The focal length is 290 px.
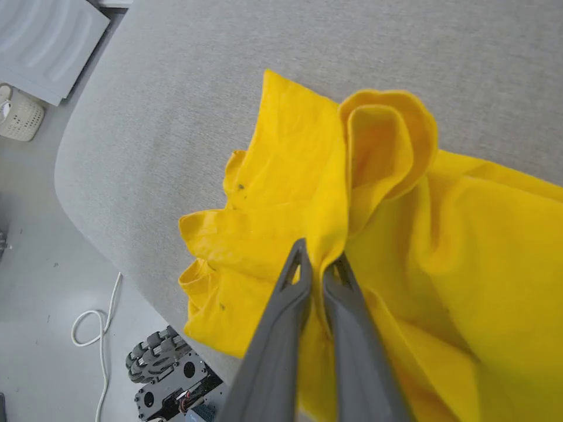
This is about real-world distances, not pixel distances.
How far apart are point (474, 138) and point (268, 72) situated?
0.483 feet

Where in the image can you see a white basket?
(10,115)

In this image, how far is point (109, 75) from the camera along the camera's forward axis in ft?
1.22

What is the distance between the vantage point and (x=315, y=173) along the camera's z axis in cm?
17.0

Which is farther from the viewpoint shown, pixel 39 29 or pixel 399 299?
pixel 39 29

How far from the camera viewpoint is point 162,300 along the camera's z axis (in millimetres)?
233

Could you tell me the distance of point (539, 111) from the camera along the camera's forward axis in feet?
0.43

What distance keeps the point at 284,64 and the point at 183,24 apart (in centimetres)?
16.8

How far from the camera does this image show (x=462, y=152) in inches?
5.67

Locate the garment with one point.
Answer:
(470,251)

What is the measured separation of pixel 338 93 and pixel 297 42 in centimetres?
6.7

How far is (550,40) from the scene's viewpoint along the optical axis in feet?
0.45

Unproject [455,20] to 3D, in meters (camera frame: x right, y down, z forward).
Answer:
(0.109, -0.120, 0.165)

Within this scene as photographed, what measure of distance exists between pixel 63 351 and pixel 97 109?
1006 millimetres

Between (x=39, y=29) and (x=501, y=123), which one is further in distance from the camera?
(x=39, y=29)

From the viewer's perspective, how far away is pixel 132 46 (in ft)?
1.19

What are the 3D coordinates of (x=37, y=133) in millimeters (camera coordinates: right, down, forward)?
(-1167, -371, 1479)

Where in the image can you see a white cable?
(98,322)

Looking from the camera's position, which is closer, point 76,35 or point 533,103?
point 533,103

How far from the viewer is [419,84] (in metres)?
0.17
